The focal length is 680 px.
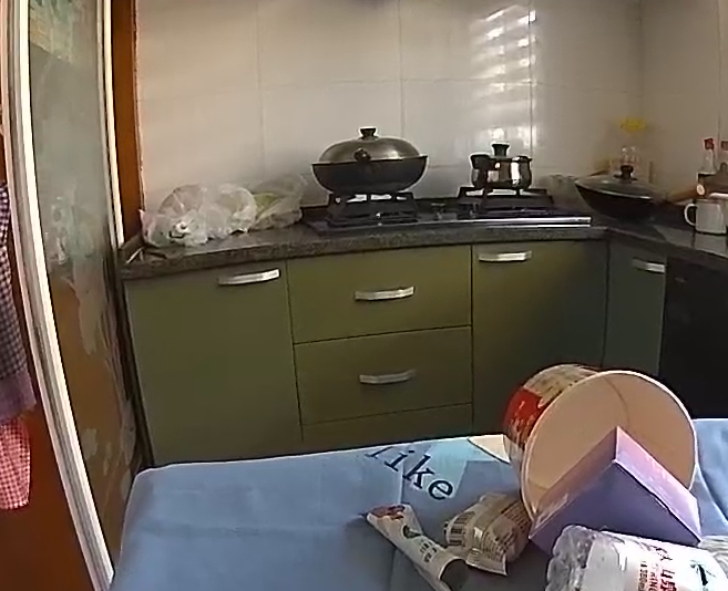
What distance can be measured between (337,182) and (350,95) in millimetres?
404

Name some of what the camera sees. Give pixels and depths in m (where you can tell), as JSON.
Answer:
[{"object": "blue cloth", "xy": [262, 512], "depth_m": 0.513}, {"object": "red paper noodle bowl", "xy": [595, 429]}, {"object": "white label", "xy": [650, 590], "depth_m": 0.293}]

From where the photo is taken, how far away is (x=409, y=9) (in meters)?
2.057

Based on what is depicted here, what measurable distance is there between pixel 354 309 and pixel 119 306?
22.80 inches

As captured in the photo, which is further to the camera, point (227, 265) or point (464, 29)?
point (464, 29)

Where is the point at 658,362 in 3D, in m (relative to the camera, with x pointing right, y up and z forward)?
(0.715, -0.142, 1.554)

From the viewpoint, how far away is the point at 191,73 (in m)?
1.978

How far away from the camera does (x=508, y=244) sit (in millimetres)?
1712

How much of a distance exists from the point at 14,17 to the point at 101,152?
76.5 centimetres

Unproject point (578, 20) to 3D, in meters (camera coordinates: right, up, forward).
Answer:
(0.696, 0.990, 2.156)

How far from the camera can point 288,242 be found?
5.354 feet

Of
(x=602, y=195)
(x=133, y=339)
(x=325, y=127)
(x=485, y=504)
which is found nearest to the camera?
(x=485, y=504)

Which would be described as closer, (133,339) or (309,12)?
(133,339)

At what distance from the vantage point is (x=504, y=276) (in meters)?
1.720

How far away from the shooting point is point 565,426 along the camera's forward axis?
0.426 m

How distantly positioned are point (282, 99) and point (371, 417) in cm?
101.4

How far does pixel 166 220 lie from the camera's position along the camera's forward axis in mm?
1760

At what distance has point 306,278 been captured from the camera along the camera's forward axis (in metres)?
1.640
